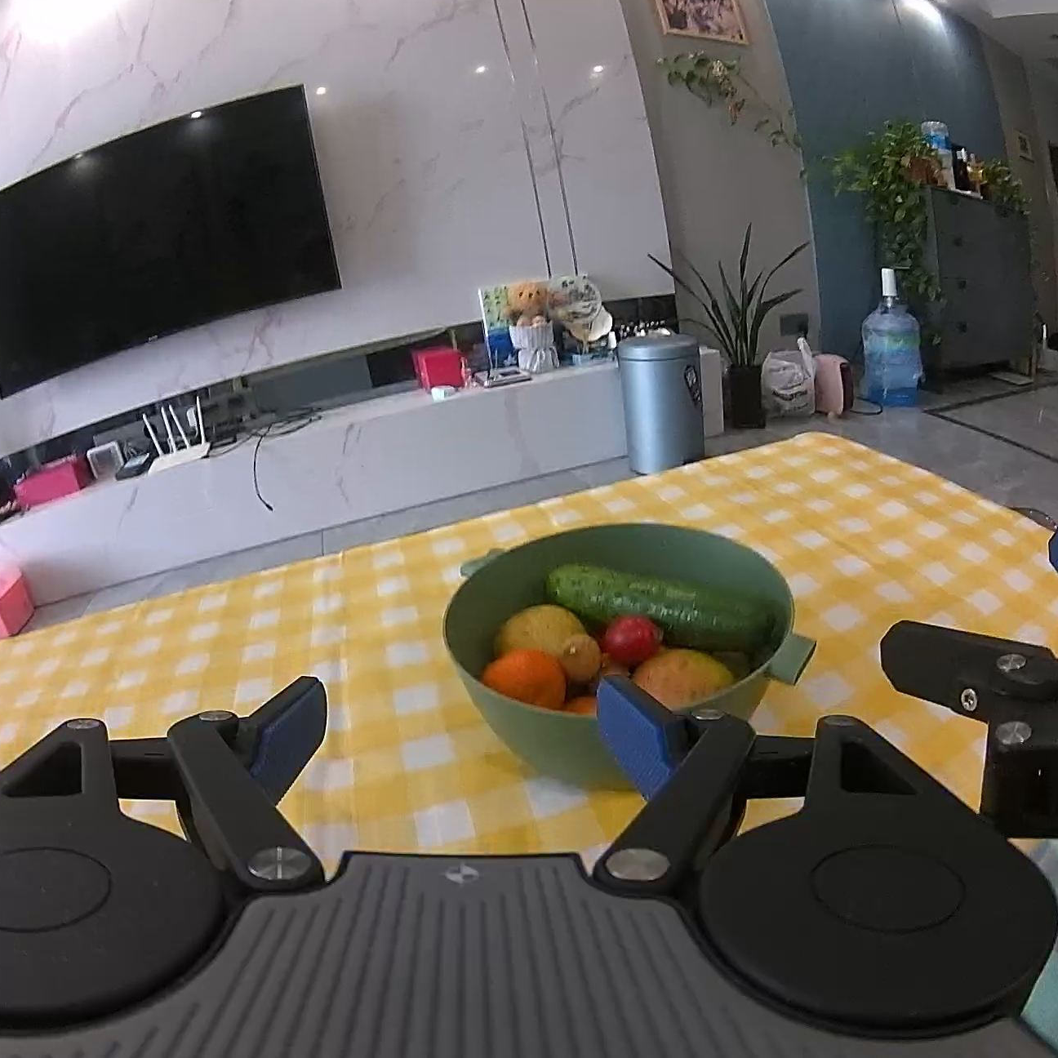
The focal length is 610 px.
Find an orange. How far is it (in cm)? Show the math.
Location: (528, 676)
Opposite edges: (490, 663), (565, 688)
Apparent size = √((565 − 490)² + (688 − 663)²) = 79 px
True size ≈ 4.2 cm
Depth = focal length × true size / apparent size = 610 × 4.2 / 79 = 32.4 cm
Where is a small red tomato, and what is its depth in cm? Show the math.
Location: (632, 639)
Opposite edges: (612, 658), (650, 620)
Apparent size = √((650 − 612)² + (658 − 620)²) = 54 px
True size ≈ 2.9 cm
Depth = focal length × true size / apparent size = 610 × 2.9 / 54 = 32.8 cm
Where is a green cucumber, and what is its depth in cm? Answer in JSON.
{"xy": [695, 617], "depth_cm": 30.9}
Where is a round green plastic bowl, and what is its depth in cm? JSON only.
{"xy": [560, 743], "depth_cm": 26.0}
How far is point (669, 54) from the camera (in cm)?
165.1
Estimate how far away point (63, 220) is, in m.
1.395
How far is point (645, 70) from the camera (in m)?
1.668
